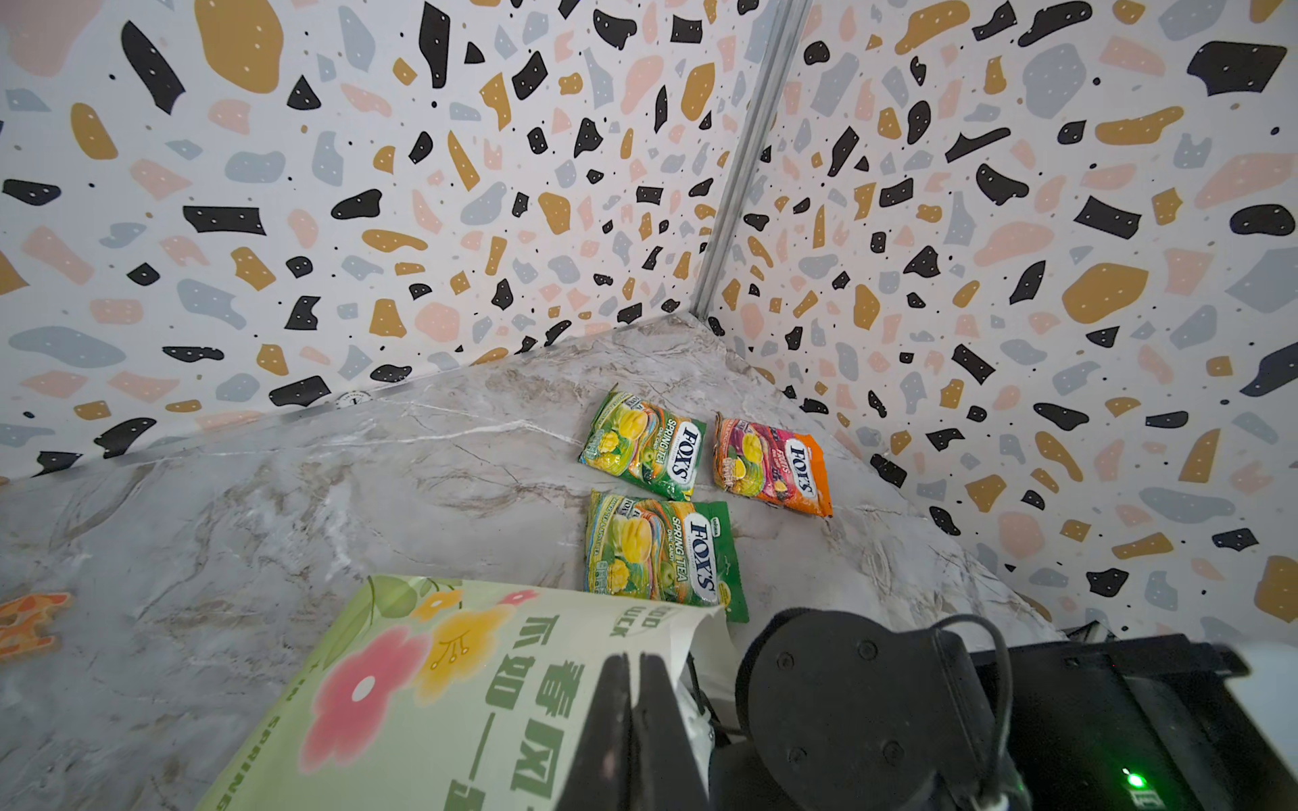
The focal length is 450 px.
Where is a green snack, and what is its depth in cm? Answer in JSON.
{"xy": [642, 443], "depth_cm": 56.3}
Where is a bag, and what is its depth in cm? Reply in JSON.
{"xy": [768, 460], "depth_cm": 59.1}
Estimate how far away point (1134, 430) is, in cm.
50.9
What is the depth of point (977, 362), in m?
0.602
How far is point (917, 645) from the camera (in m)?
0.141
